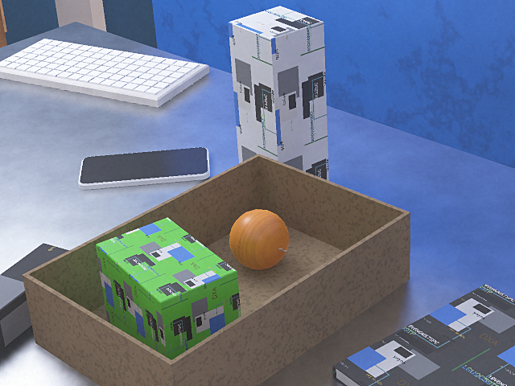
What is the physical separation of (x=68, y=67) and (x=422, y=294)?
73.2 centimetres

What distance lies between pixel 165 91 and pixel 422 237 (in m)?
0.488

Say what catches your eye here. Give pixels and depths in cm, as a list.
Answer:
- box (281, 88): 111.3 cm
- keyboard (102, 71): 152.5 cm

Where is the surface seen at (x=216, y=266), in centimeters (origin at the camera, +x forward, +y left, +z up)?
(89.8, 3.5, -6.1)

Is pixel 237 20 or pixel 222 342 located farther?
pixel 237 20

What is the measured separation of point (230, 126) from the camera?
137.6cm

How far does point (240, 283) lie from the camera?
1.051 meters

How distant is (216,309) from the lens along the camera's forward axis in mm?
894

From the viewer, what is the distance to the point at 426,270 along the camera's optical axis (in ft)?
3.467

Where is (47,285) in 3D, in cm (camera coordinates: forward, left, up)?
(97.4, 19.0, -8.3)

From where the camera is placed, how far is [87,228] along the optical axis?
116.9cm

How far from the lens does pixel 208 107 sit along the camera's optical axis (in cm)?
143.3

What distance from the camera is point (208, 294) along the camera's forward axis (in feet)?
2.896

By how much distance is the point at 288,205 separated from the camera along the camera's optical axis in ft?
3.699

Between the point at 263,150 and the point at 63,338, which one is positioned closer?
the point at 63,338

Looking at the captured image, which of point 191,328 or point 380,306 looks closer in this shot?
point 191,328

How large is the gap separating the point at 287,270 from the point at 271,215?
0.059 meters

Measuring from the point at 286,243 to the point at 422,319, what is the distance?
0.164m
